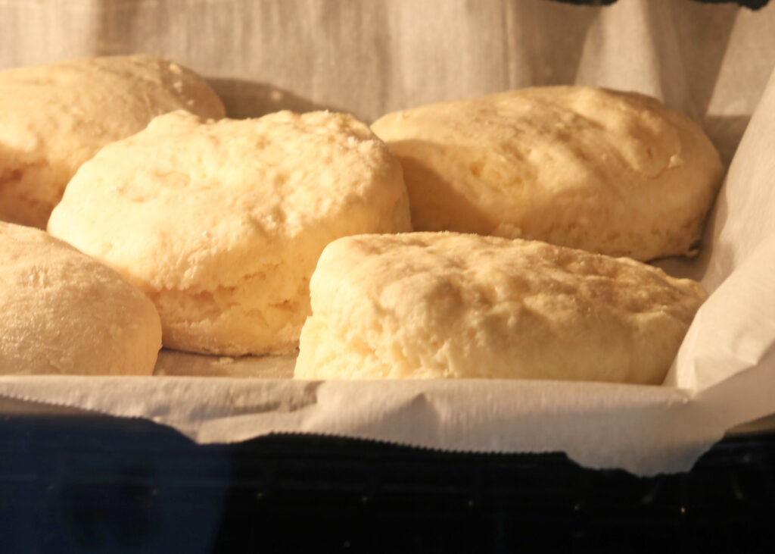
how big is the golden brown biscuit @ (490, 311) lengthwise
Somewhere around 65 millimeters.
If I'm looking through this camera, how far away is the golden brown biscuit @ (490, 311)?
205 millimeters.
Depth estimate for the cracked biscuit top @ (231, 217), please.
Close to 249 millimeters.
